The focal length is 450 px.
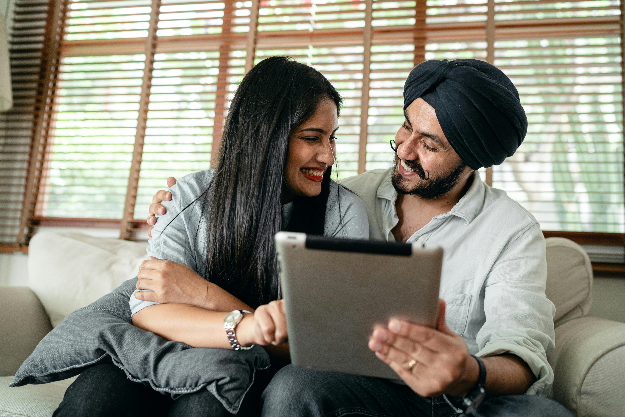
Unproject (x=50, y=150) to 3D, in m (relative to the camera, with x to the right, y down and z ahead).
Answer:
(-1.43, -0.32, 2.47)

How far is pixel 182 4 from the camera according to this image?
8.00 feet

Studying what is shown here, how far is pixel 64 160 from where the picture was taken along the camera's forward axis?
2412 mm

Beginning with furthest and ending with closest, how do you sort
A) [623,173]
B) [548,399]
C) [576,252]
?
[623,173]
[576,252]
[548,399]

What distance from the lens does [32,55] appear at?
98.6 inches

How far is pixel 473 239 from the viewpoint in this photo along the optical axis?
1.25m

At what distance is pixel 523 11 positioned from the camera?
2002 mm

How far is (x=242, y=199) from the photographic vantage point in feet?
3.87

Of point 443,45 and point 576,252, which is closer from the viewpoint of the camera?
point 576,252

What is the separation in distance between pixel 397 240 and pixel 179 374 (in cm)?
77

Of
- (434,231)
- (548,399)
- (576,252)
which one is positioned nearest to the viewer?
(548,399)

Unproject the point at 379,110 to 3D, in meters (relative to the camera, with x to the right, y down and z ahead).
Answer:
(0.32, -0.47, 2.15)

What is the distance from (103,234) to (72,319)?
141 cm

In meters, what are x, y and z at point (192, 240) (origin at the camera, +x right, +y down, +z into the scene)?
(-0.32, 0.08, 1.18)

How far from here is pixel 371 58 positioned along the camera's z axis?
2191 mm

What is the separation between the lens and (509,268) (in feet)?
3.76

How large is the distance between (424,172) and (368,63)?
102 cm

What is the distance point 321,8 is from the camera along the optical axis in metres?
2.26

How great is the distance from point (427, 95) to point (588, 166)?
100cm

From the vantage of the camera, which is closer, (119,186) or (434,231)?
(434,231)

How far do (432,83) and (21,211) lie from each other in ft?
7.33

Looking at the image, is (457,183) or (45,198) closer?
(457,183)

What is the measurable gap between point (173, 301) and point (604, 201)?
69.7 inches
